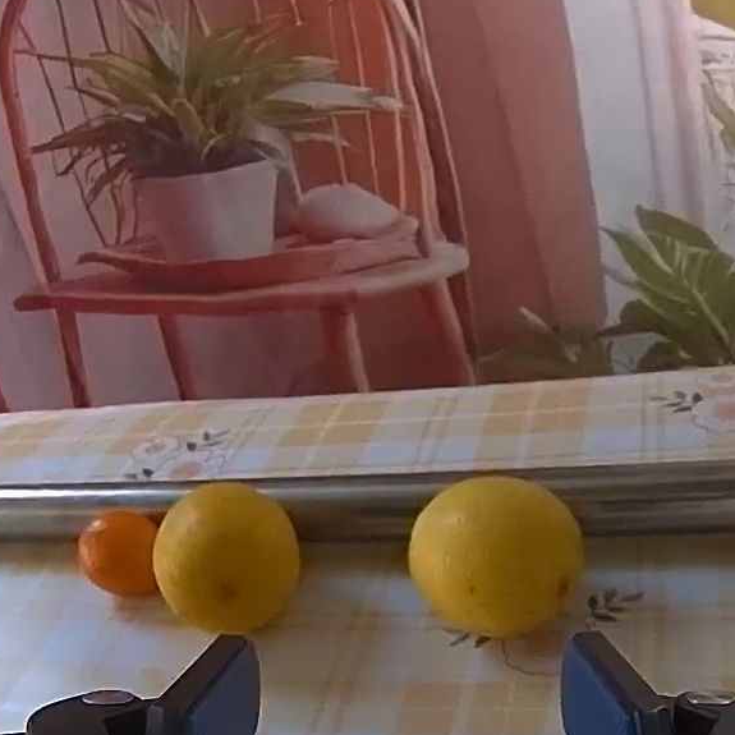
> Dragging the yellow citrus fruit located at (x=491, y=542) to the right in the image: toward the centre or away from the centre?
away from the centre
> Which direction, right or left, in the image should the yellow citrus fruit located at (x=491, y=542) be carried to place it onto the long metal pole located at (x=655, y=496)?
right
